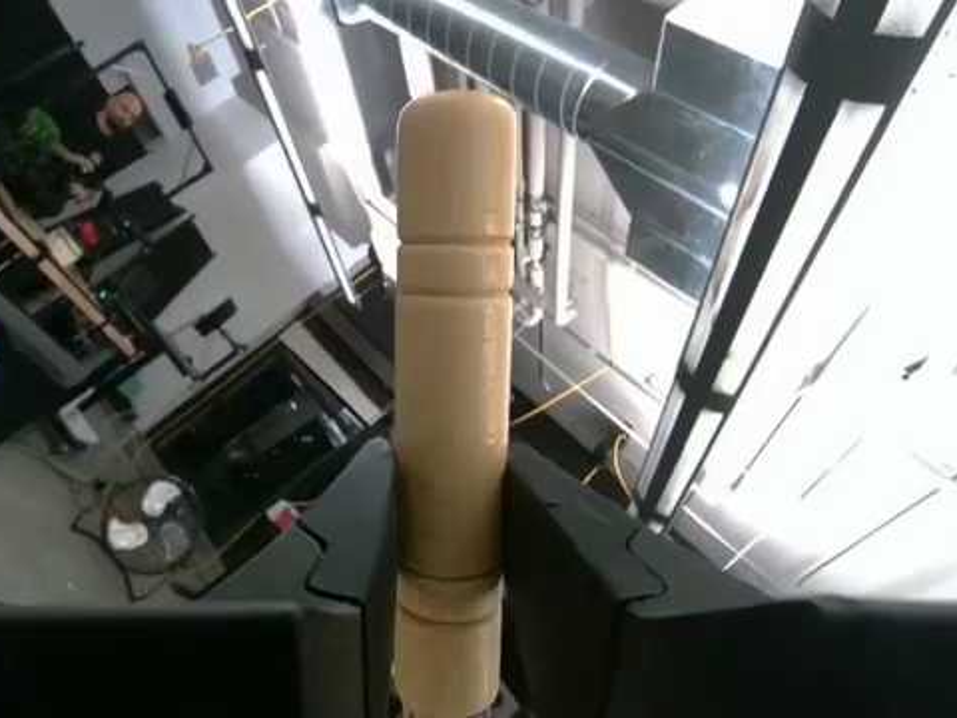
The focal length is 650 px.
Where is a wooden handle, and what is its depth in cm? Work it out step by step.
Position in the image: (459, 132)
Edge pixels: (397, 404), (507, 405)
Span in pixels = sqrt((507 - 397)**2 + (405 - 404)**2) = 110 px
Actual span ~ 1.6 cm
Depth = focal length * actual span / span in pixels = 650 * 1.6 / 110 = 9.5 cm
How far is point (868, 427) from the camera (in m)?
2.23
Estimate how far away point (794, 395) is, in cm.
240.0
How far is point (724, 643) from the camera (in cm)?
4.7
